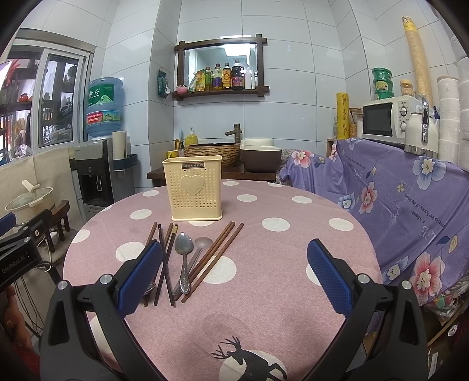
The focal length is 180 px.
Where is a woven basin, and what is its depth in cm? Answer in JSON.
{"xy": [228, 151], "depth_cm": 105.2}
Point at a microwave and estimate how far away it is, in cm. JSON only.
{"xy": [383, 127], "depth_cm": 68.0}
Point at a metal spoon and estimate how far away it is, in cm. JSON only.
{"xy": [183, 243], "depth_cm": 33.0}
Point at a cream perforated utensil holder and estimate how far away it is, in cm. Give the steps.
Pixel: (193, 178)
Edge pixels: (167, 189), (220, 187)
Span in pixels = √((220 − 167)² + (189 − 187)²) = 53 px
Real span ≈ 13.3 cm
Distance from the camera = focal length × real span / span in pixels = 180 × 13.3 / 53 = 45.2 cm
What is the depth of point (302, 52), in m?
1.102
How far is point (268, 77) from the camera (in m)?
1.218
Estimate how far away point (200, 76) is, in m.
1.187
